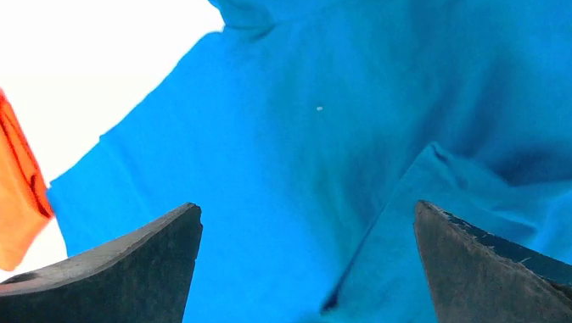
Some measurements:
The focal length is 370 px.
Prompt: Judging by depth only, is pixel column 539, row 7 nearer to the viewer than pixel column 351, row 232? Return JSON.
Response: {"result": true}

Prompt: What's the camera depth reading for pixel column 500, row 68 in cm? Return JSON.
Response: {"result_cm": 17.1}

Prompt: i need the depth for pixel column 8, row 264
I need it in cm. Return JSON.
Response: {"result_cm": 58.3}

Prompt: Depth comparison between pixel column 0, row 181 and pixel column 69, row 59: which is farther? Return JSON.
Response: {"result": "pixel column 0, row 181"}

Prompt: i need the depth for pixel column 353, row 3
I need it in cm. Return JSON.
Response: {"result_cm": 21.5}

